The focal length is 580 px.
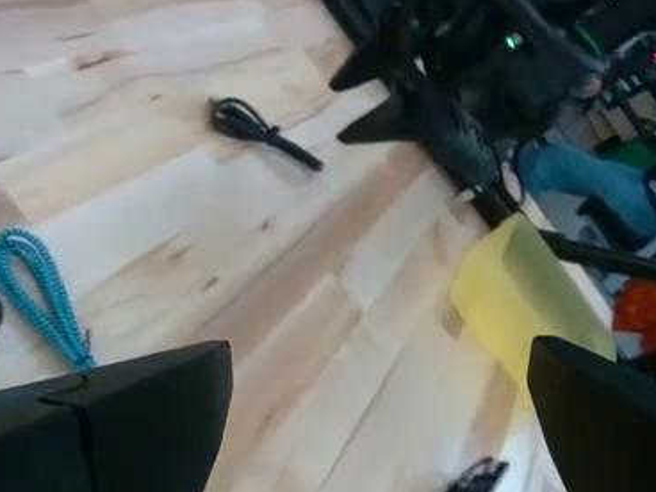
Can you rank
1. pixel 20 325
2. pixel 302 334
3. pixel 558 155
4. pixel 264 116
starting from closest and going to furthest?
1. pixel 20 325
2. pixel 302 334
3. pixel 264 116
4. pixel 558 155

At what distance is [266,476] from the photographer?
1.081 feet

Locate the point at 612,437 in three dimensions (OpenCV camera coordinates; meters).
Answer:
(0.039, 0.026, 0.078)

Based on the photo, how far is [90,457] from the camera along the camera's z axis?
6.2cm

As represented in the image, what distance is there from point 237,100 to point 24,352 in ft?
0.821

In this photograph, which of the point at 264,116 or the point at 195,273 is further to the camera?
the point at 264,116

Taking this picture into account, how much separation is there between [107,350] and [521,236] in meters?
0.449

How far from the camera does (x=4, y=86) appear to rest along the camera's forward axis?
0.332 metres

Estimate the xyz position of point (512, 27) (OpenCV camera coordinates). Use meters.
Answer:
(0.109, -0.129, 0.345)

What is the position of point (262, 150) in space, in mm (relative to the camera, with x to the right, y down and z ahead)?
(-53, -77, 471)

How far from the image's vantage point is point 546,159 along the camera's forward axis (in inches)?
80.68

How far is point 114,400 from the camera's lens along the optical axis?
2.71 inches

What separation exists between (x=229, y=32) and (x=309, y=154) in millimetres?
132

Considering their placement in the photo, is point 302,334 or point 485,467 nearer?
point 302,334

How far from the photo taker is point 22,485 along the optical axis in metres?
0.049

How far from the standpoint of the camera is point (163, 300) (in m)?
0.338

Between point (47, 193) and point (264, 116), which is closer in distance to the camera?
point (47, 193)

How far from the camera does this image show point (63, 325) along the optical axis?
279 mm

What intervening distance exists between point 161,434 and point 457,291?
0.507 meters

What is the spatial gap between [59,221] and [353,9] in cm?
49.6

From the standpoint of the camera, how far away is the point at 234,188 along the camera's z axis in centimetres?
42.6

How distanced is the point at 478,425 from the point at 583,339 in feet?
0.622

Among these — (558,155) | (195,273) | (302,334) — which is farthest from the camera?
(558,155)
